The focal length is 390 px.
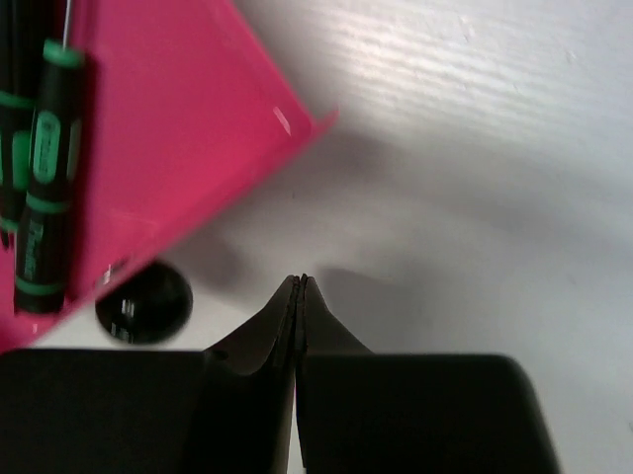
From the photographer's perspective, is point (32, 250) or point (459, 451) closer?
point (459, 451)

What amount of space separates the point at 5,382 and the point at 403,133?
143 mm

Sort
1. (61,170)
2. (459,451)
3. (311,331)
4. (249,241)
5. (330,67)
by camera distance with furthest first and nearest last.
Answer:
(249,241), (330,67), (61,170), (311,331), (459,451)

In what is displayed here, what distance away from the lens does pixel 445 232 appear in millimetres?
155

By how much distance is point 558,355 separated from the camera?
156mm

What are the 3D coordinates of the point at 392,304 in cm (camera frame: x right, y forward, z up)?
(3.3, 17.0, -2.7)

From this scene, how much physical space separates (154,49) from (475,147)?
0.371 feet

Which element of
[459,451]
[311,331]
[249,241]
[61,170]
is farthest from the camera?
[249,241]

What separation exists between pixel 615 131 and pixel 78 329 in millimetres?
277

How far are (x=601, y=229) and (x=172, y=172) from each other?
152 mm

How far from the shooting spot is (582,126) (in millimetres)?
133

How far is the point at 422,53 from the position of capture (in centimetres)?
14.1

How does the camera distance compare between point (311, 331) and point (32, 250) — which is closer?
point (311, 331)

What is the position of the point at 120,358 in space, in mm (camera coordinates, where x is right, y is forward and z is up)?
(-17, 33, -10)

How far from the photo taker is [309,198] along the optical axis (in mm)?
168

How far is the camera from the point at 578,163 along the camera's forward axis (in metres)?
0.14

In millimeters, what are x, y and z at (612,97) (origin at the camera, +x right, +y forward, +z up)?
(100, 129, 49)

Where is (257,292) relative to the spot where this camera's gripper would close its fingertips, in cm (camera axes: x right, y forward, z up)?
(-2.2, 3.8, -0.7)

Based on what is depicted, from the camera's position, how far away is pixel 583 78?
0.13 metres

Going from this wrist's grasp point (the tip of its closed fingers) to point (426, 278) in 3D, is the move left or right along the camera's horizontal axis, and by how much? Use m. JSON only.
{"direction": "right", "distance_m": 0.052}

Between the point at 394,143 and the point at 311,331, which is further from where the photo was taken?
the point at 394,143

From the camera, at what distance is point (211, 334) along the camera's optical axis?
20.2 centimetres

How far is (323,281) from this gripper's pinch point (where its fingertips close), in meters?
0.03

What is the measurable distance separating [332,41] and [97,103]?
0.09 m

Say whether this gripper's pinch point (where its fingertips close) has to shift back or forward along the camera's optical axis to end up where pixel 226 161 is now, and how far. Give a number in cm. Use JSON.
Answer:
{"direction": "back", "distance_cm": 2.8}

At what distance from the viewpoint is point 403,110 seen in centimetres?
14.8

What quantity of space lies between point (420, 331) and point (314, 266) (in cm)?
5.5
